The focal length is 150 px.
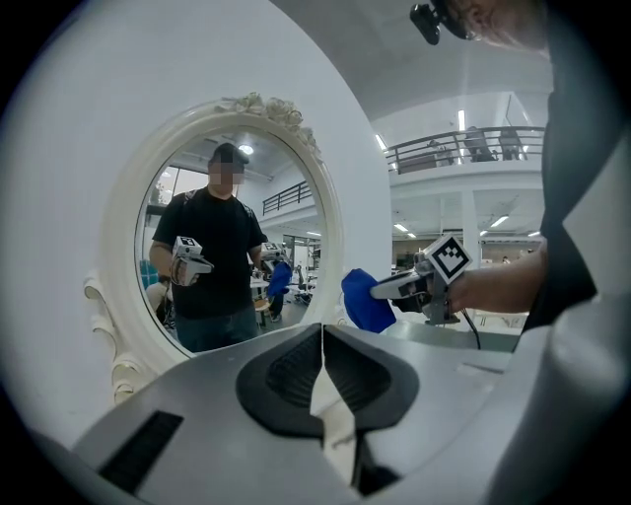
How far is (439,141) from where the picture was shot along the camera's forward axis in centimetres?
222.8

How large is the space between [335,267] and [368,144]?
79.3 centimetres

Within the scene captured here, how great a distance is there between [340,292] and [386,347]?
428 mm

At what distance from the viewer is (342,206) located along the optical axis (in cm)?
49.6

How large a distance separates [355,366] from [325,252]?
1.371 ft

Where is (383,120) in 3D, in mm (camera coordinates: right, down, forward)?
(1787, -3599, 3105)

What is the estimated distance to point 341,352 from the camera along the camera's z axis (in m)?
0.08

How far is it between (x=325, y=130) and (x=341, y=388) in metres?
0.62

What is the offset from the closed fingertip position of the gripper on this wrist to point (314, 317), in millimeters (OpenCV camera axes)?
(-19, 145, 320)

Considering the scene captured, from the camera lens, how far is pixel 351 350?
0.239 feet

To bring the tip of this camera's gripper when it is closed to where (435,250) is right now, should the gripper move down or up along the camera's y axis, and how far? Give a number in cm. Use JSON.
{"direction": "up", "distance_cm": 5.6}

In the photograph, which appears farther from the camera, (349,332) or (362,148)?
(362,148)

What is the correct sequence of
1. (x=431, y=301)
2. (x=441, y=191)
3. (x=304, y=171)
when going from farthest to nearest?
(x=441, y=191) → (x=304, y=171) → (x=431, y=301)

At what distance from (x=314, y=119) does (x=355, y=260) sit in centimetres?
52.0

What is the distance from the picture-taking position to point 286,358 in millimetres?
66

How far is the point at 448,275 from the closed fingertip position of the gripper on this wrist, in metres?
0.23

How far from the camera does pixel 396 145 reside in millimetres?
2715

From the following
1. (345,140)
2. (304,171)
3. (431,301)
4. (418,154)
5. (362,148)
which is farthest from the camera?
(418,154)

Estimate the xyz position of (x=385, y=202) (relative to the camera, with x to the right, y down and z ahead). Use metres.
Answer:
(0.464, -0.340, 0.952)

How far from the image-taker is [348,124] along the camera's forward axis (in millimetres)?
571

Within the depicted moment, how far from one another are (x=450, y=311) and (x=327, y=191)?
421 millimetres

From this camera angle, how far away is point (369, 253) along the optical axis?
68.8cm

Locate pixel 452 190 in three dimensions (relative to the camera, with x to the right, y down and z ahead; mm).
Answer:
(2368, -1078, 1991)

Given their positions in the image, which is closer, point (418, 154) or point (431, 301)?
point (431, 301)

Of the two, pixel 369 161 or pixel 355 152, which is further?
pixel 369 161

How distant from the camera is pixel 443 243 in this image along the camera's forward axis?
0.21 meters

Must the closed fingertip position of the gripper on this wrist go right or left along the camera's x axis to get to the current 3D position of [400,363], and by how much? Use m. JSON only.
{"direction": "right", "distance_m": 0.028}
